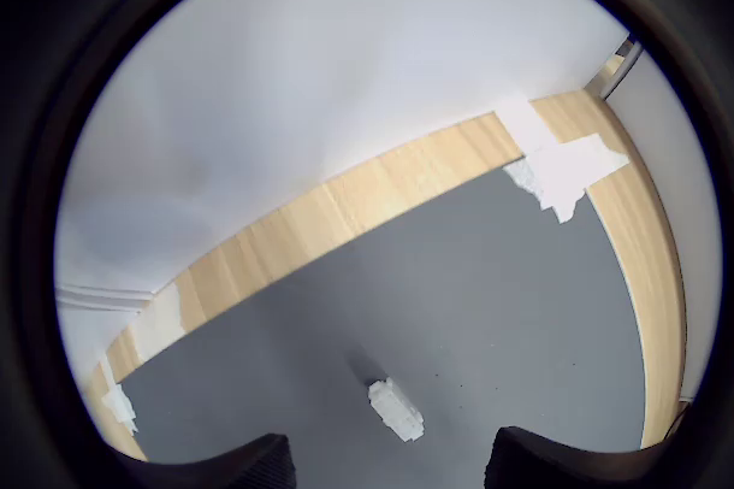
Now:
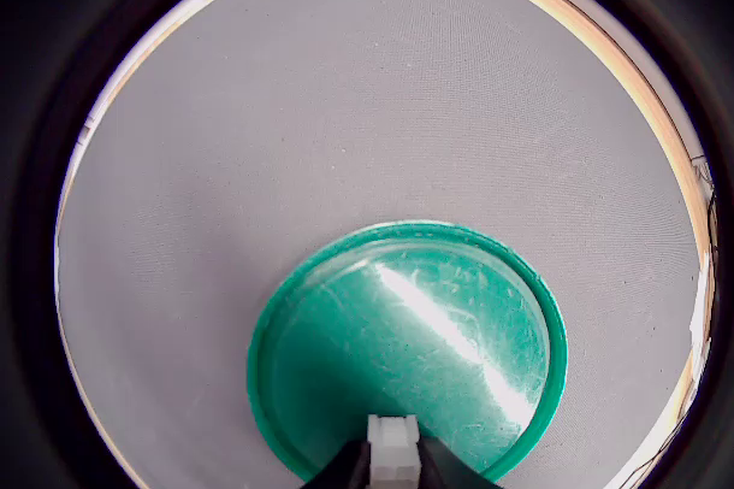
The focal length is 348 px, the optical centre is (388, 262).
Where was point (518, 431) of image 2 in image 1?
out of view
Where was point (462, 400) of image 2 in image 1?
out of view
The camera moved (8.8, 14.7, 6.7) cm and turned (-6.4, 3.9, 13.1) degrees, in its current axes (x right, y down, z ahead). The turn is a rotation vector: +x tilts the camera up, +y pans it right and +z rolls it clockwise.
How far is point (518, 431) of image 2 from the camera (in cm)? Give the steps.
Match in image 1: out of view, so can't triangulate
Depth ≈ 8.0 cm
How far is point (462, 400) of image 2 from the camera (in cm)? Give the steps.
Match in image 1: out of view, so can't triangulate
Depth ≈ 8.0 cm
